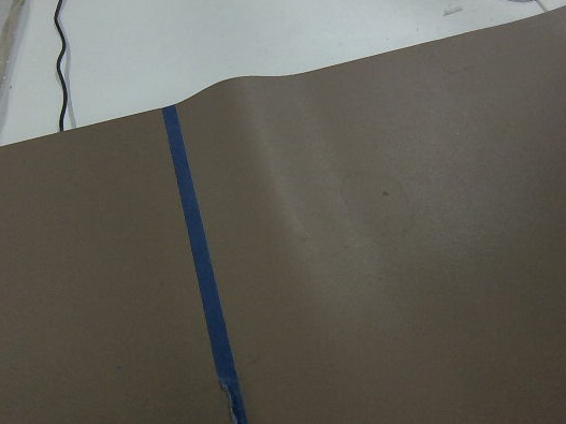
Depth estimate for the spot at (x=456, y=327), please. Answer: That's 27.1cm.
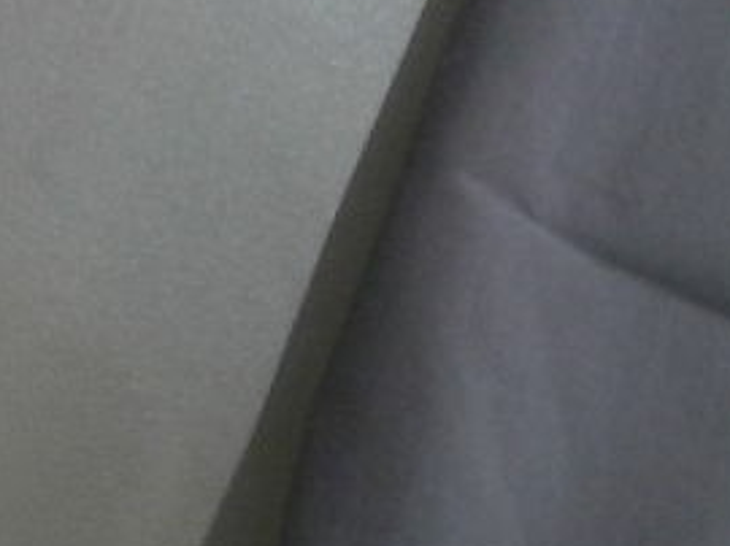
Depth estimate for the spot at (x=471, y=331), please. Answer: That's 18.2cm.
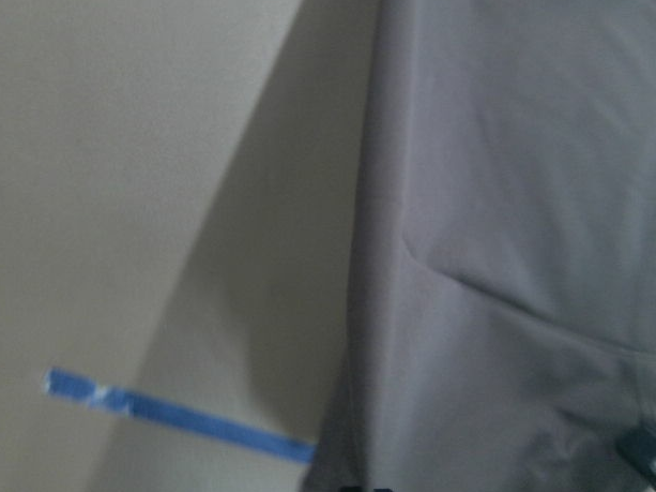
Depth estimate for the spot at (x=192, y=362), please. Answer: That's 22.5cm.
